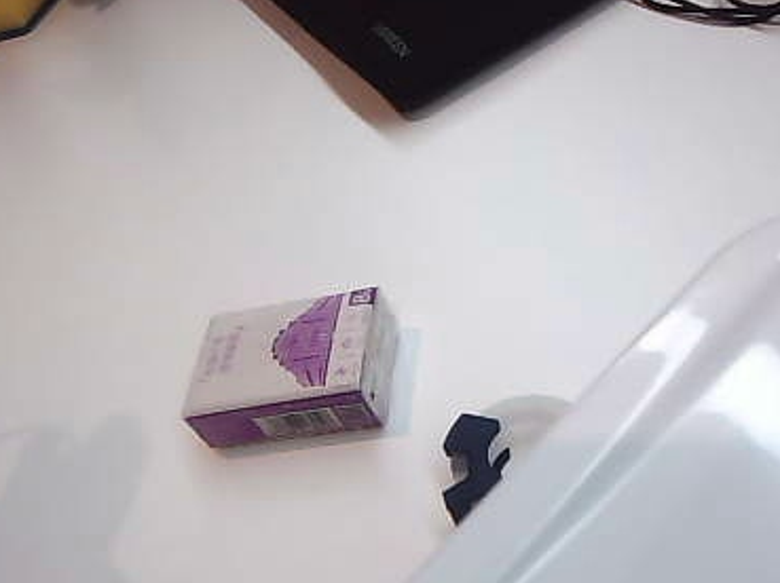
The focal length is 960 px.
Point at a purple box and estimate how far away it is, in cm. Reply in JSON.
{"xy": [296, 370], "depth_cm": 35.1}
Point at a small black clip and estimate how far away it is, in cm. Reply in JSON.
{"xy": [470, 440], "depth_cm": 31.6}
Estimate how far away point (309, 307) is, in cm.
37.2
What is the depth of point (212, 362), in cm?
37.1
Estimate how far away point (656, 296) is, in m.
0.350
